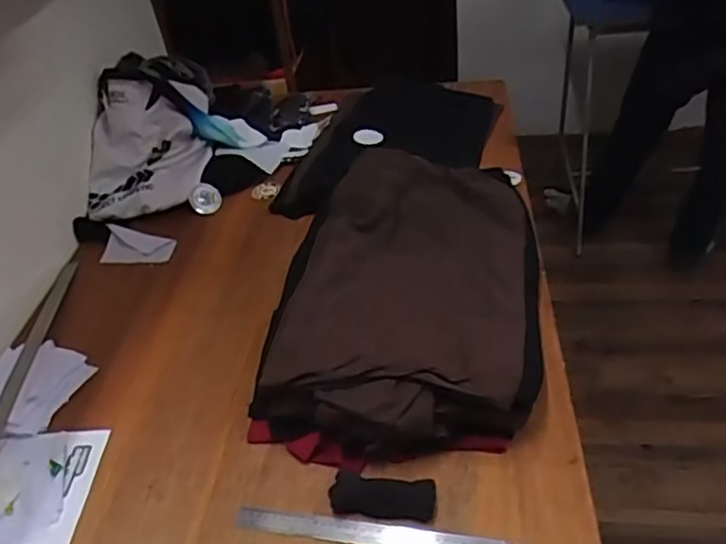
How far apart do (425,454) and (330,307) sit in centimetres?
24.9

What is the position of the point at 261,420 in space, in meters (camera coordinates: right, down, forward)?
(-0.139, 0.202, 0.883)

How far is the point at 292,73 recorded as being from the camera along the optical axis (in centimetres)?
172.4

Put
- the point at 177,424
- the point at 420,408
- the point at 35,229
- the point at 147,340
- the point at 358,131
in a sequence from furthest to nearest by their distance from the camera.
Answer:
the point at 358,131, the point at 35,229, the point at 147,340, the point at 177,424, the point at 420,408

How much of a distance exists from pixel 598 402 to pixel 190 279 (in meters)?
1.21

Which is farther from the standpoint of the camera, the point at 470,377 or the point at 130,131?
the point at 130,131

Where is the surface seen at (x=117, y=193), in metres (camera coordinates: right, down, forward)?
(-0.498, -0.159, 1.312)

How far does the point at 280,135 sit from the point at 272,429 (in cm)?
80.7

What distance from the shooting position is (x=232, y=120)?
1.41 meters

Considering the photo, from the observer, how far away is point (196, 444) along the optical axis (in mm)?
887

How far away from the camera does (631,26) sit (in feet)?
7.24

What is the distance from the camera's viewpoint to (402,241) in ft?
3.52

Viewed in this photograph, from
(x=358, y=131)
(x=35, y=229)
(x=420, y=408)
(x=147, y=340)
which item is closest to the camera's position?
(x=420, y=408)

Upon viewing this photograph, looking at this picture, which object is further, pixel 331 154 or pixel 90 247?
pixel 331 154

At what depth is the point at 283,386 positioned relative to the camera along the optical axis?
83.0cm

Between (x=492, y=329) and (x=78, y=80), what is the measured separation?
3.181 ft

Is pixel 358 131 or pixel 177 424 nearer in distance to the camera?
pixel 177 424

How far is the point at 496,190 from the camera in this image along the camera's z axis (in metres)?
1.09

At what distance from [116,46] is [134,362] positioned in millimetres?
756

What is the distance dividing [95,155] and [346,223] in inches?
23.58

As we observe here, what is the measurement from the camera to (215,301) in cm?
112.6

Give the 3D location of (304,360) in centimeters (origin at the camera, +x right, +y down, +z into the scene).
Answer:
(-7.6, 11.6, 84.6)

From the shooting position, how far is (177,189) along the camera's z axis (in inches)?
51.89
